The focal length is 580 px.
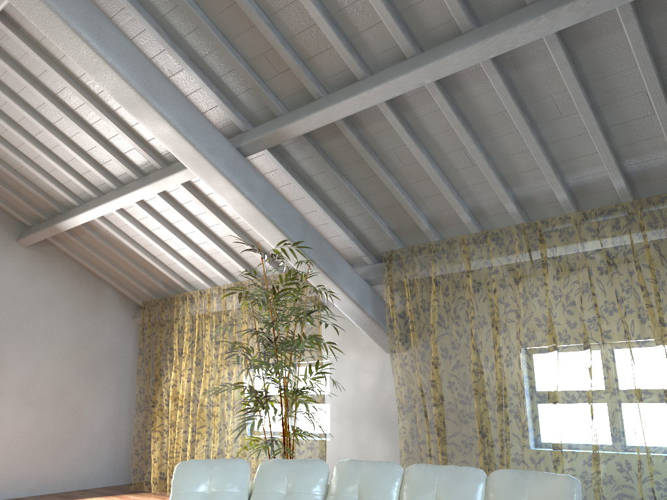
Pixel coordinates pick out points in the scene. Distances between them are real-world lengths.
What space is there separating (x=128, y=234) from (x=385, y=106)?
4228 millimetres

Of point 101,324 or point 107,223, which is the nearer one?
point 107,223

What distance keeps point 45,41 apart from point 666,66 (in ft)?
15.7

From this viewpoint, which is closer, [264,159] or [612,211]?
[264,159]

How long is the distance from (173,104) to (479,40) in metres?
2.34

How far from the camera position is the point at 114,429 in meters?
8.34

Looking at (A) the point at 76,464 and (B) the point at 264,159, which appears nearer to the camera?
(B) the point at 264,159

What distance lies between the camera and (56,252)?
815 centimetres

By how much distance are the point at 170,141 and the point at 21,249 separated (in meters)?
4.37

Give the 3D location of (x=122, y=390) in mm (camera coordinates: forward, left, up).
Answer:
(8543, 3117, -2076)

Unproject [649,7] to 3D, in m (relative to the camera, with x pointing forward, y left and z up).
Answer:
(3.35, -1.83, 1.41)

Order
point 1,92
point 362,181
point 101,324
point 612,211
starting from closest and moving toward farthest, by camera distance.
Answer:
point 362,181 < point 1,92 < point 101,324 < point 612,211

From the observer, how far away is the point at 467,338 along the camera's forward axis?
11.5 m

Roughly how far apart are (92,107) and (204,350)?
12.1 meters

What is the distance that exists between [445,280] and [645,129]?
26.8 ft

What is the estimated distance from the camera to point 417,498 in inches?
117

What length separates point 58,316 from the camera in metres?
8.02

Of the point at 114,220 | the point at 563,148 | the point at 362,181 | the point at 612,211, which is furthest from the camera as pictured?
the point at 612,211

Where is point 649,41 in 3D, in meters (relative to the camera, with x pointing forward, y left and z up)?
(3.51, -1.92, 1.26)

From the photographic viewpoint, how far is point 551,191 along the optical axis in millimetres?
4694

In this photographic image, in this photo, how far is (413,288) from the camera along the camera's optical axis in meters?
12.6

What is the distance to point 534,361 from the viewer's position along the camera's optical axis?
1035 centimetres

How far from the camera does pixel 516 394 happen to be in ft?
34.3
